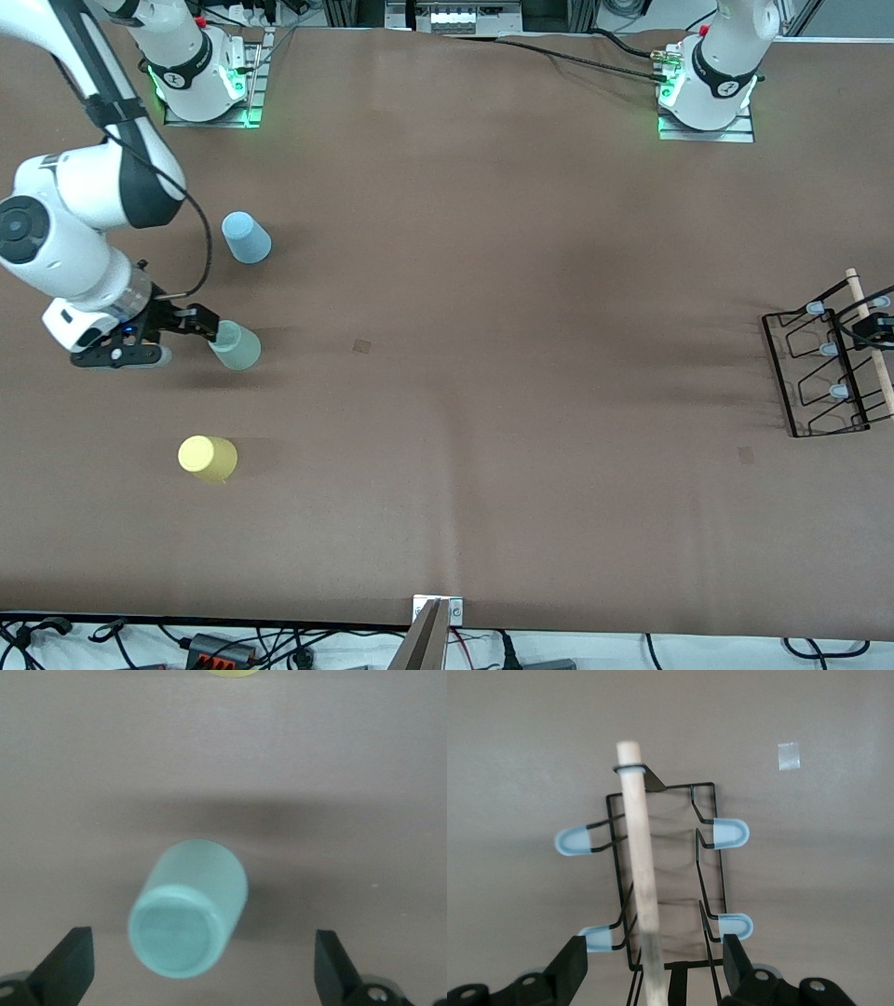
Q1. Is the fingertip distance to the cup at pixel x=188, y=906 shorter than 0.07 m? Answer yes or no.
A1. Yes.

